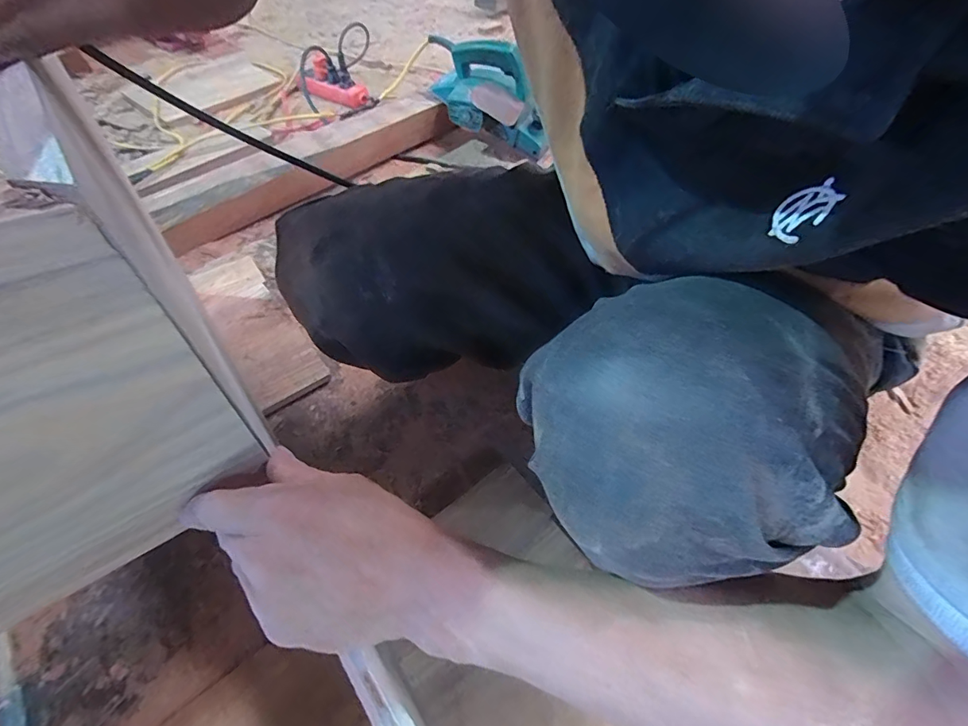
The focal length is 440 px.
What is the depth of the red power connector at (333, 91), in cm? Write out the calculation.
Edges: (309, 60), (369, 103)
Physical size ≈ 17.3 cm
Apparent size = √((369 − 309)² + (103 − 60)²) = 74 px
Depth = focal length × physical size / apparent size = 440 × 17.3 / 74 = 102.9 cm
